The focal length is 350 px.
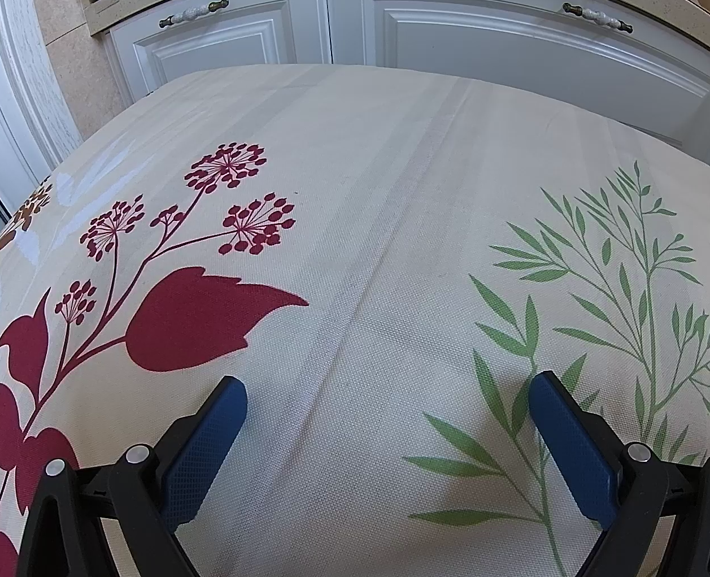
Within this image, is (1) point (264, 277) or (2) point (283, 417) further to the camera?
(1) point (264, 277)

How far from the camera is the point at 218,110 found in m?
0.26

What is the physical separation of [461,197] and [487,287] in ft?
0.18

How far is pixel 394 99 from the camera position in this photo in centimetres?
23.4

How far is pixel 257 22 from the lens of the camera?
0.38m

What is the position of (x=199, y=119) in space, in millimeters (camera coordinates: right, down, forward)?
(-137, -143, 251)

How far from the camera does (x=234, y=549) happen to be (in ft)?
0.27

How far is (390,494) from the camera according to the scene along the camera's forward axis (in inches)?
3.55

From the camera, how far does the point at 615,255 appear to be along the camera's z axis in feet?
0.44

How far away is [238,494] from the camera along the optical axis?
9.3 cm

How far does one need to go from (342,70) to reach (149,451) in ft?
1.07

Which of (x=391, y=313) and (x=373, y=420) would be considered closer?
(x=373, y=420)

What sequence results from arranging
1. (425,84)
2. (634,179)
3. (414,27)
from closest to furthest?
(634,179)
(425,84)
(414,27)

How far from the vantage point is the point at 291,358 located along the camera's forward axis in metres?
0.12

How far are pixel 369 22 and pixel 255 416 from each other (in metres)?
0.50

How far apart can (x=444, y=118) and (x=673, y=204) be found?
0.568ft

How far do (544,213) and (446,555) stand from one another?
6.09 inches

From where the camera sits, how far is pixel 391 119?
0.702 ft

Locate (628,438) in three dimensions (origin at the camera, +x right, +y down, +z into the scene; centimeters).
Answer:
(9.6, 5.5, 8.6)

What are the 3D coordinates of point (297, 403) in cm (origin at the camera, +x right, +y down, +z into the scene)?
(-2.0, 3.8, 11.0)

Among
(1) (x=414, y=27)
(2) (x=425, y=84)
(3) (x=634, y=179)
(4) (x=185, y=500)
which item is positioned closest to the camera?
(4) (x=185, y=500)

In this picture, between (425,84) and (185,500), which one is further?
(425,84)
